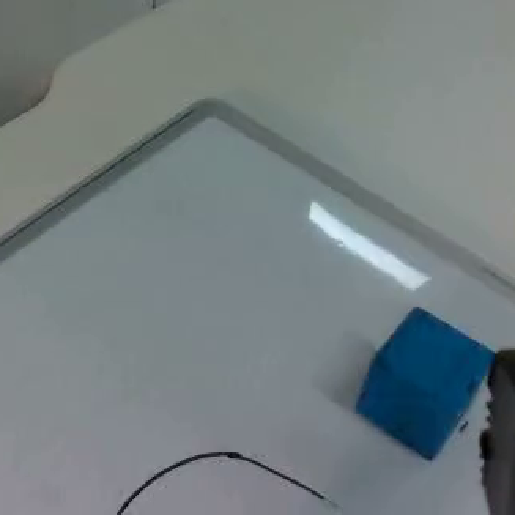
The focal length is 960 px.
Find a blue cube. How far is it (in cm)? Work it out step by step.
Position in the image: (427, 374)
Opposite edges: (388, 434), (455, 329)
Span in pixels = √((455 - 388)² + (434 - 329)²) = 125 px
Real span ≈ 7.0 cm
Depth = focal length · real span / span in pixels = 960 · 7.0 / 125 = 53.8 cm
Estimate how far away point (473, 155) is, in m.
0.719
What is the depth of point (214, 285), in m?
0.608
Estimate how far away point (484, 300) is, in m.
0.613
